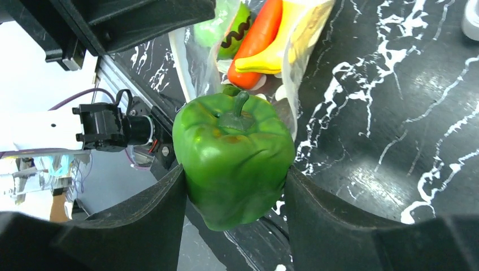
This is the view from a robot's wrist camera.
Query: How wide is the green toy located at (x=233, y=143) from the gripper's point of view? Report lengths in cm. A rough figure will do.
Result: I'd say 6 centimeters.
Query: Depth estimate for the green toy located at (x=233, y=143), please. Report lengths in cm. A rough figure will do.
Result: 12 centimeters, roughly.
